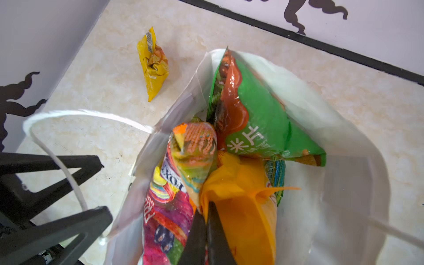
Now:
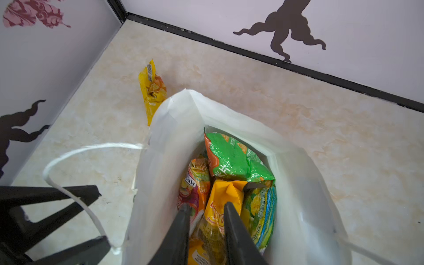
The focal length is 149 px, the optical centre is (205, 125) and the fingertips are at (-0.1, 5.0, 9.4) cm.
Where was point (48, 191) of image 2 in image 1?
[41, 159]
